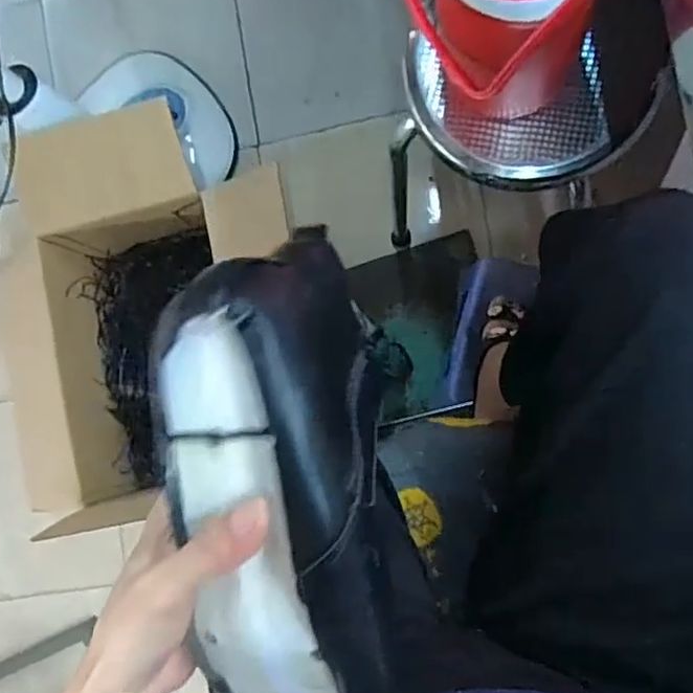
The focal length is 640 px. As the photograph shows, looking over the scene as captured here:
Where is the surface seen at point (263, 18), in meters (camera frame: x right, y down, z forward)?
(-0.160, -0.629, 1.291)

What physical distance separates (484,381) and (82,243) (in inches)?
28.88

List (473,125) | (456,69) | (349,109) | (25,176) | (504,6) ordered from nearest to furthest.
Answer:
(504,6) < (456,69) < (473,125) < (25,176) < (349,109)

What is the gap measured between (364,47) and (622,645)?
1148 mm

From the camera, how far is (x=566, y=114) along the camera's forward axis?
705mm

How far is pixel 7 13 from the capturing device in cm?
127.3

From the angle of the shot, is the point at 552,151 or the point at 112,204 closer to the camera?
the point at 552,151

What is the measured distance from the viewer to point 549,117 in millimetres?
704

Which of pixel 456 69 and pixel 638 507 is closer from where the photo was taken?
pixel 638 507

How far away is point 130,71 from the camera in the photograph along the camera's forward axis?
127.5 centimetres

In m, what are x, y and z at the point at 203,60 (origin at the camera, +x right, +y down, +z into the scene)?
(-0.276, -0.550, 1.290)

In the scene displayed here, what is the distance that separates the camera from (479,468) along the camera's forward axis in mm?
522

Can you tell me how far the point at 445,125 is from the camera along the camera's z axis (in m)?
0.725

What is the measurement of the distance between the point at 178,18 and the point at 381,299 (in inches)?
27.00

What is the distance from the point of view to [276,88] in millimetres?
1278

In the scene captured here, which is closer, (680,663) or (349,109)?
(680,663)

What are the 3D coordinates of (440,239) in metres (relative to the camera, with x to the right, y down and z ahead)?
(0.173, -0.195, 1.202)

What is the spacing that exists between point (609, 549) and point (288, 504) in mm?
249

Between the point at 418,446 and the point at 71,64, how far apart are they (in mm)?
1185

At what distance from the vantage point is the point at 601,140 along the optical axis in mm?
702

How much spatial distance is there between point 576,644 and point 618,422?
145mm

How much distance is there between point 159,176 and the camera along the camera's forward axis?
3.385ft

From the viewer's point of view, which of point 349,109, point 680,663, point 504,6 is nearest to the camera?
point 680,663
